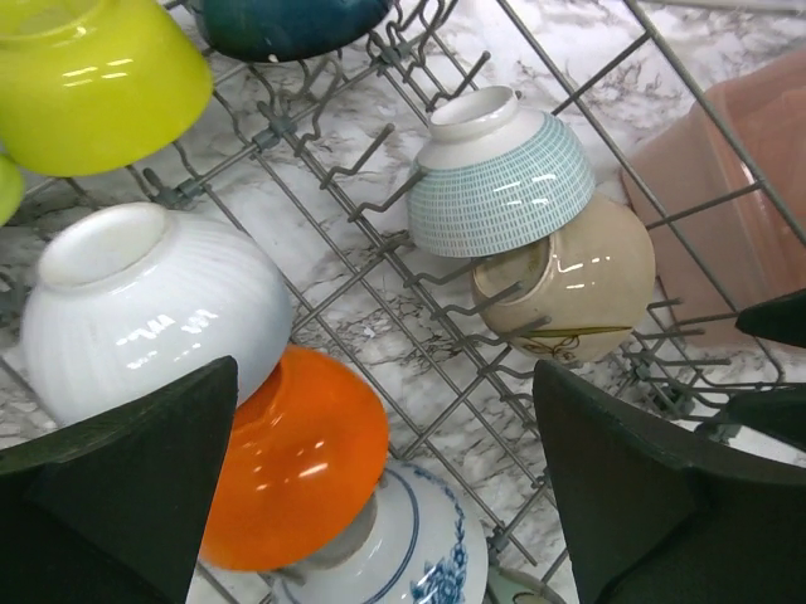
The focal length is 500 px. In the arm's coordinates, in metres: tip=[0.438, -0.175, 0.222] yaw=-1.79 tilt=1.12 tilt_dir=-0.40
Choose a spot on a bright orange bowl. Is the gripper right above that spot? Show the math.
Bright orange bowl: pixel (309, 439)
Going straight down, the gripper lands at: (325, 386)
Gap right in the image ≈ -0.008 m
Gap up in the image ≈ -0.024 m
Image right, in the arm's axes = (cos(yaw), sin(yaw)) = (cos(-1.79), sin(-1.79)) = (-0.217, -0.976)
Image up, in the arm's axes = (-sin(yaw), cos(yaw)) = (0.976, -0.217)
Move = gap right · image right + gap up · image up = -0.008 · (-0.217, -0.976) + (-0.024) · (0.976, -0.217) = (-0.022, 0.013) m
Goal = tip + move = (0.438, -0.175) + (-0.022, 0.013) = (0.416, -0.162) m
Length of the move = √((-0.022)² + 0.013²) = 0.026 m
Lined up (within 0.02 m)? 0.026 ≥ 0.02, so no
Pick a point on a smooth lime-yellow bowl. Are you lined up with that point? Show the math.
Smooth lime-yellow bowl: pixel (105, 81)
Going straight down, the gripper lands at: (325, 386)
Gap right in the image ≈ -0.106 m
Gap up in the image ≈ 0.133 m
Image right, in the arm's axes = (cos(yaw), sin(yaw)) = (cos(-1.79), sin(-1.79)) = (-0.217, -0.976)
Image up, in the arm's axes = (-sin(yaw), cos(yaw)) = (0.976, -0.217)
Move = gap right · image right + gap up · image up = -0.106 · (-0.217, -0.976) + 0.133 · (0.976, -0.217) = (0.153, 0.075) m
Goal = tip + move = (0.438, -0.175) + (0.153, 0.075) = (0.591, -0.100) m
Length of the move = √(0.153² + 0.075²) = 0.170 m
Lined up (within 0.02 m)? 0.170 ≥ 0.02, so no
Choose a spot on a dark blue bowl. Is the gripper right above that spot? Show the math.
Dark blue bowl: pixel (247, 30)
Going straight down, the gripper lands at: (325, 386)
Gap right in the image ≈ -0.049 m
Gap up in the image ≈ 0.187 m
Image right, in the arm's axes = (cos(yaw), sin(yaw)) = (cos(-1.79), sin(-1.79)) = (-0.217, -0.976)
Image up, in the arm's axes = (-sin(yaw), cos(yaw)) = (0.976, -0.217)
Move = gap right · image right + gap up · image up = -0.049 · (-0.217, -0.976) + 0.187 · (0.976, -0.217) = (0.193, 0.007) m
Goal = tip + move = (0.438, -0.175) + (0.193, 0.007) = (0.631, -0.168) m
Length of the move = √(0.193² + 0.007²) = 0.193 m
Lined up (within 0.02 m)? 0.193 ≥ 0.02, so no
